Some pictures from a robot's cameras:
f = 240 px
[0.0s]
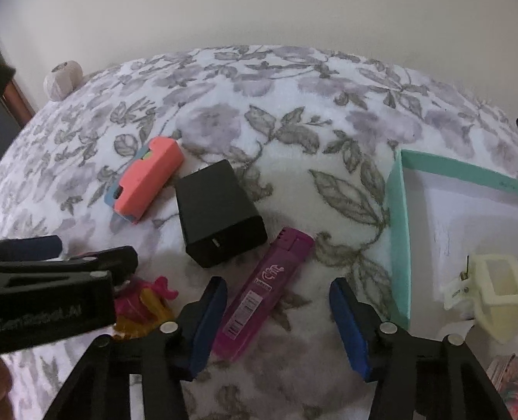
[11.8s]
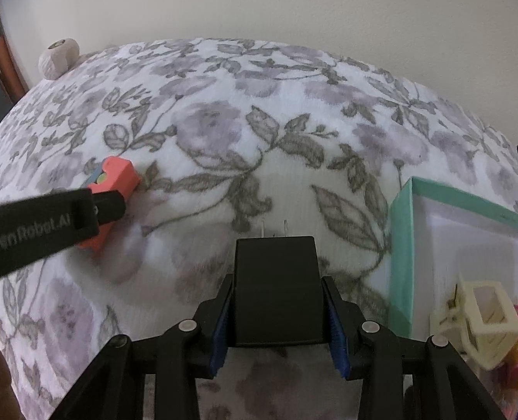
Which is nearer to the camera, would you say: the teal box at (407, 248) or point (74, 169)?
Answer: The teal box at (407, 248).
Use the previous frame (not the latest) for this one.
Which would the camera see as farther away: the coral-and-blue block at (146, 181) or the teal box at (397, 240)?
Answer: The coral-and-blue block.
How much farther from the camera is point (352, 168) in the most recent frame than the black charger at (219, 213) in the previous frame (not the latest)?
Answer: 41 mm.
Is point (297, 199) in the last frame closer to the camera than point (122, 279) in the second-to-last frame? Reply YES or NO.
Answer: NO.
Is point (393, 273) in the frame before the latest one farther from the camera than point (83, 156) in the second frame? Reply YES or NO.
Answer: NO.
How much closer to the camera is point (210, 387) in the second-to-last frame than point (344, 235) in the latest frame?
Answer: 37 mm.
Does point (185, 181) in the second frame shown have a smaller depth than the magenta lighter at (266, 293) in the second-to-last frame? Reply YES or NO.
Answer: NO.
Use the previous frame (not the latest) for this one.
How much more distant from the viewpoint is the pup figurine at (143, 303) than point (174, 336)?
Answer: Roughly 43 mm.
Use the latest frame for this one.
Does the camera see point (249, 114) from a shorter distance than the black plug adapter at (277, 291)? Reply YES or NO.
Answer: NO.
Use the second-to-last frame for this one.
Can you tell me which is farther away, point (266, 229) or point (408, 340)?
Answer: Point (266, 229).
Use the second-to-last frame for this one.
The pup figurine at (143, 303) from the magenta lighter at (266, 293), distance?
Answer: Roughly 68 mm.
